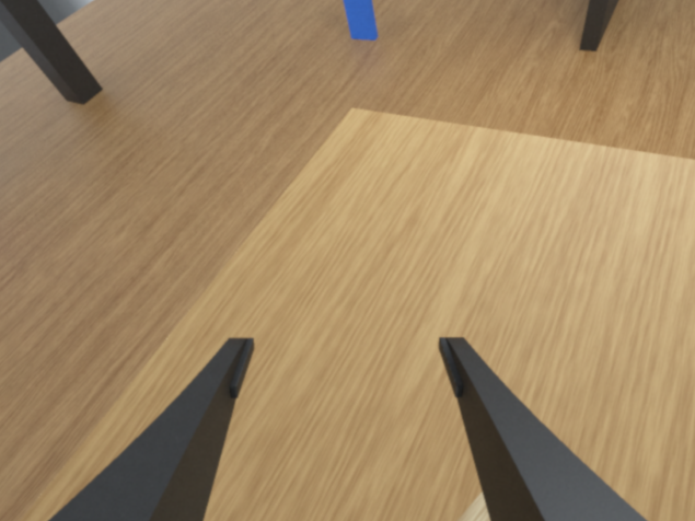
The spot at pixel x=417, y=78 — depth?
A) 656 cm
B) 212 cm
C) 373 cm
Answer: B
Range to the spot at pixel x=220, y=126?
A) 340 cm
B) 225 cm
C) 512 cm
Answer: B
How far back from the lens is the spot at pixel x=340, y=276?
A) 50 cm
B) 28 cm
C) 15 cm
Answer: A
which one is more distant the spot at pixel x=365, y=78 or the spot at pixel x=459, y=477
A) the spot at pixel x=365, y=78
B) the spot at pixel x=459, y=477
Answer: A
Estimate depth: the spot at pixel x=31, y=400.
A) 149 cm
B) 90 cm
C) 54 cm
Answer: A
